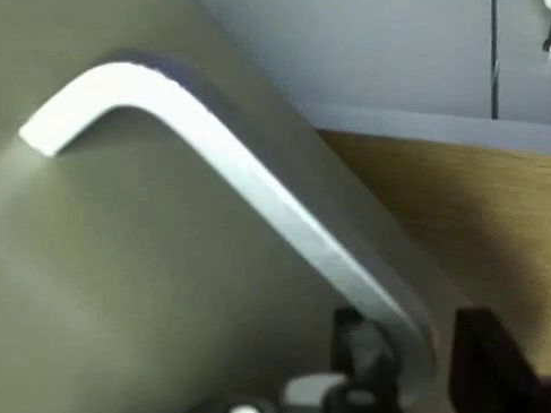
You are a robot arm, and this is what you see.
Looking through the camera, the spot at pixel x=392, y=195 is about 41.0 cm away.
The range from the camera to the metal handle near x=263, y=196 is 15.8 cm.
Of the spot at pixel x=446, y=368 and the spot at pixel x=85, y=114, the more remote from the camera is the spot at pixel x=446, y=368.
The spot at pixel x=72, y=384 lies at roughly 13.9 cm from the camera.
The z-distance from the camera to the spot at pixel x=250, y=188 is 15.8 cm.
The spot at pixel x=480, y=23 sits 58.2 cm from the camera.
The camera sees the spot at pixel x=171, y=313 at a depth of 16.1 cm.
